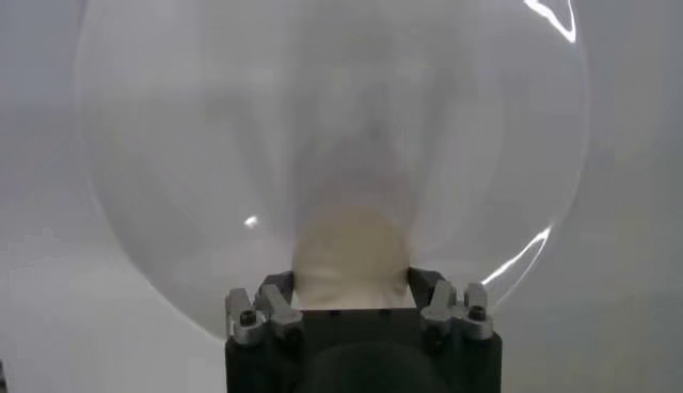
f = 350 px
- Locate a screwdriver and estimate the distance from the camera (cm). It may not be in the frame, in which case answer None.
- None
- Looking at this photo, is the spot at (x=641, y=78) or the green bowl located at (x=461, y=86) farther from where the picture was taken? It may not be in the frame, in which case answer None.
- None
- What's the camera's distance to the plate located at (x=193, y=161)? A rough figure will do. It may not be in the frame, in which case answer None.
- 22 cm.
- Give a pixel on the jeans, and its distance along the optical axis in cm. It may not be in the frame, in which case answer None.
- None
